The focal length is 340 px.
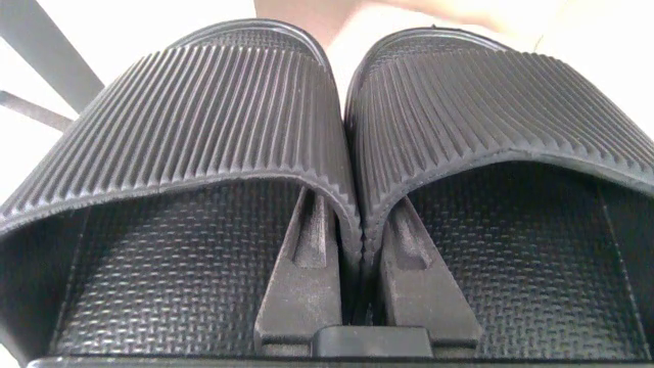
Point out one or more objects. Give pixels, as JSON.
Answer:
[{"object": "black slippers", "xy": [347, 133]}]

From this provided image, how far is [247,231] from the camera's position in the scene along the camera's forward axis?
118mm

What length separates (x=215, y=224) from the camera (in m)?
0.119
